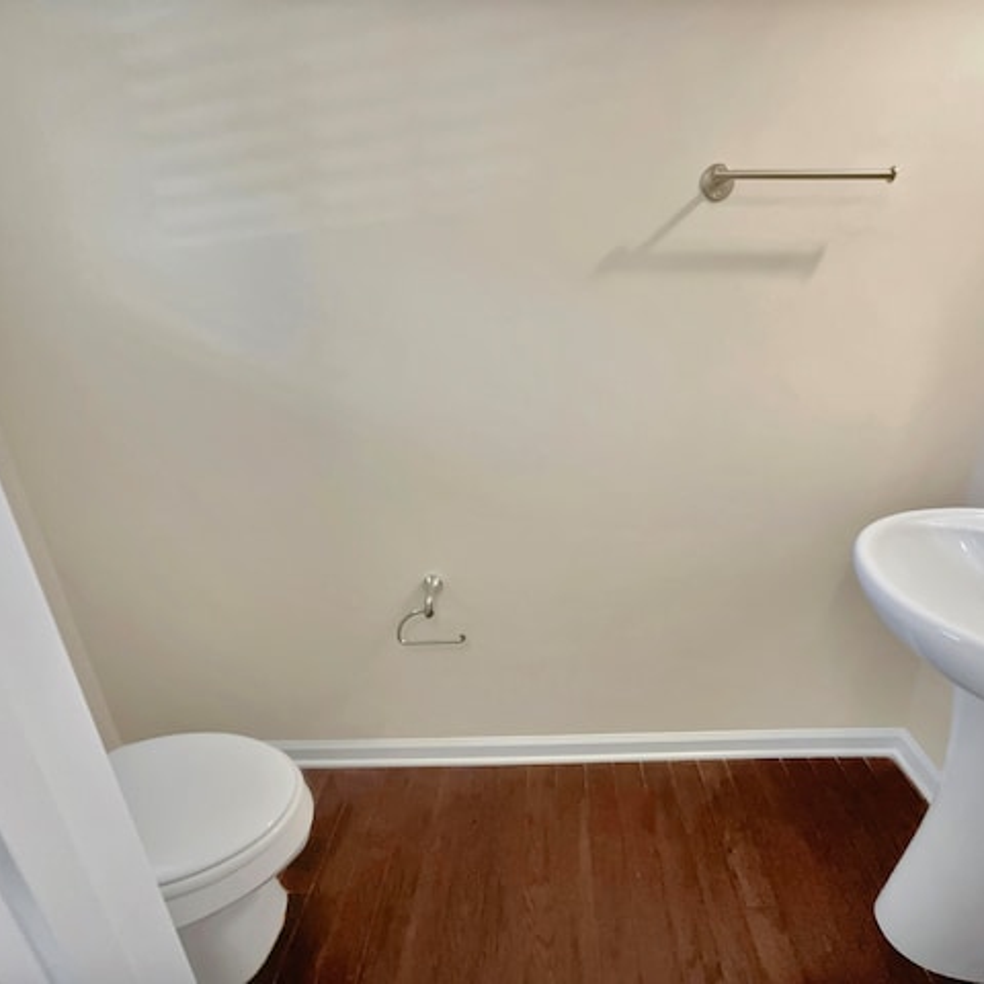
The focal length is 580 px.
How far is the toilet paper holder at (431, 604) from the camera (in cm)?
149.1
